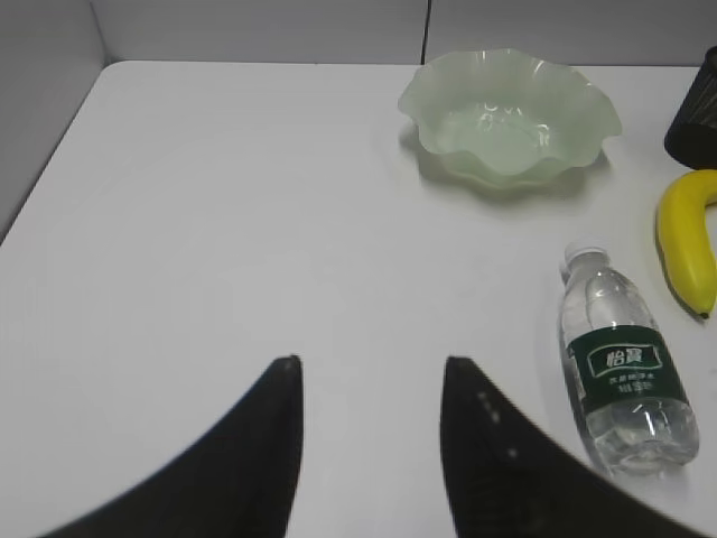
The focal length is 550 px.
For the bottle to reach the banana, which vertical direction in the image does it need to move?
up
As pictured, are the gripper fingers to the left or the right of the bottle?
left
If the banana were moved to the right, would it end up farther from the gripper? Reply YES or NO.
YES
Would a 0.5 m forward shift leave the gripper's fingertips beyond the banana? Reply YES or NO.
YES
